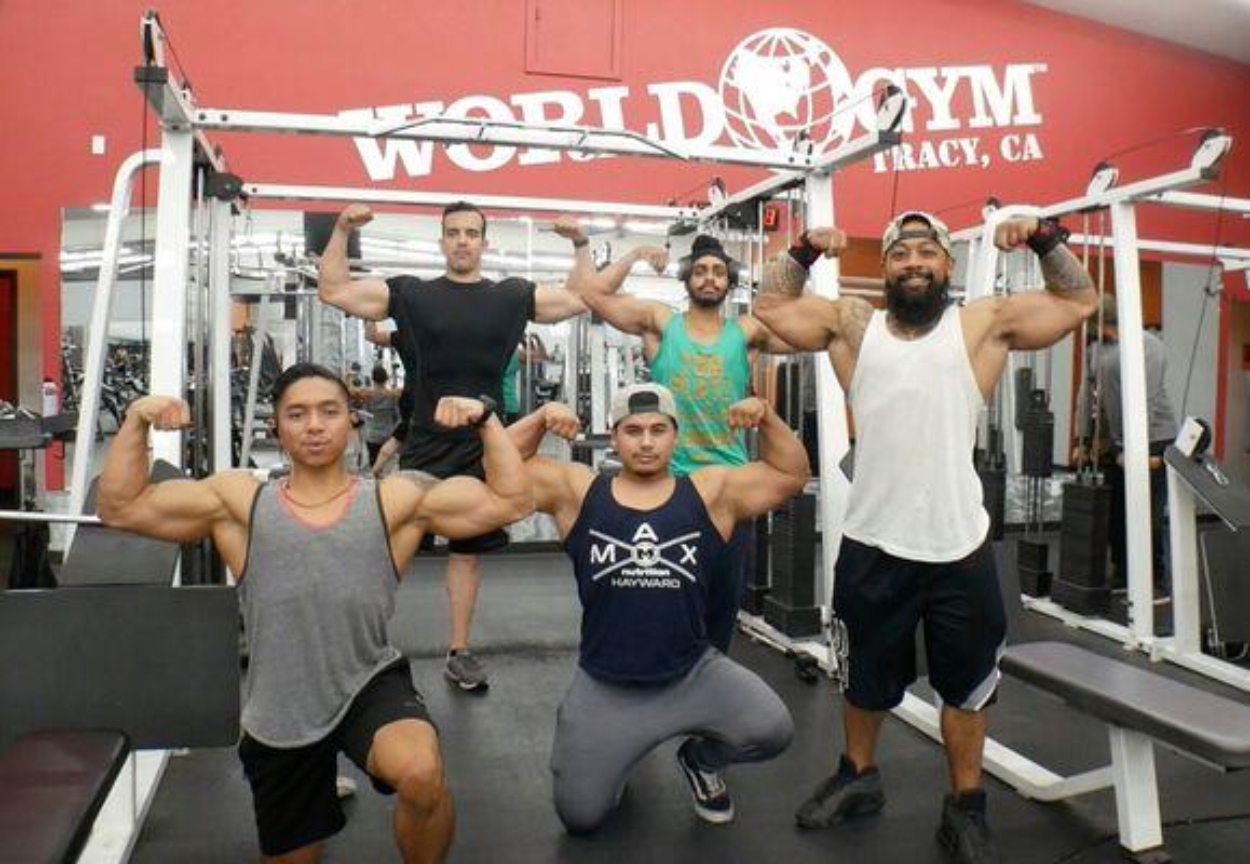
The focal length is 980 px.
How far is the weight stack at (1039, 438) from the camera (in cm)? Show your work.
Opposite edges: (1039, 409), (1037, 477)
Real size ≈ 33.3 cm
Size in pixels = sqrt((1039 - 1037)^2 + (477 - 409)^2) = 68 px
Distance from the camera = focal length * real size / size in pixels = 980 * 33.3 / 68 = 479.9 cm
